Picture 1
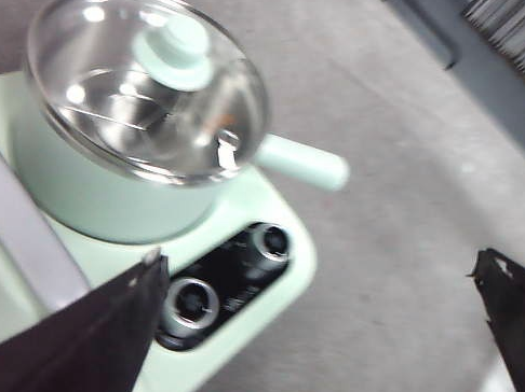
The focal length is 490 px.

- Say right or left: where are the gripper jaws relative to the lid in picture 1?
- right
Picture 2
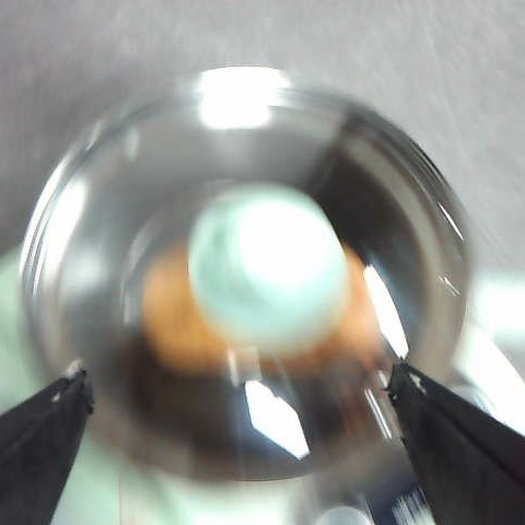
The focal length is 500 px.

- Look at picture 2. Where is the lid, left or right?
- right
